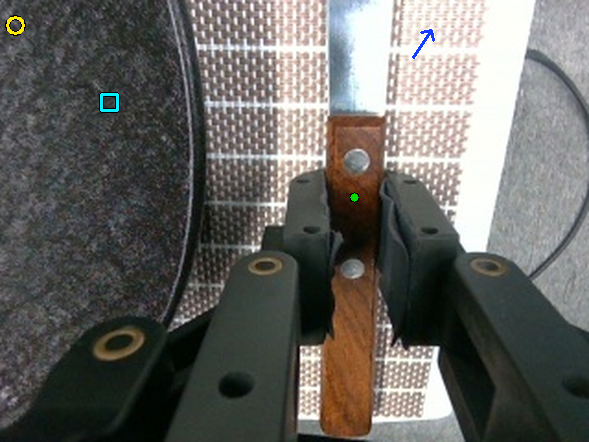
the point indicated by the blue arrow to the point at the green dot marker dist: 42 mm
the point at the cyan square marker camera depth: 88 mm
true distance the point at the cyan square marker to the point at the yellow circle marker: 23 mm
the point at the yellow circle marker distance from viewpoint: 86 mm
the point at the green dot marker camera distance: 92 mm
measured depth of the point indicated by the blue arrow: 88 mm
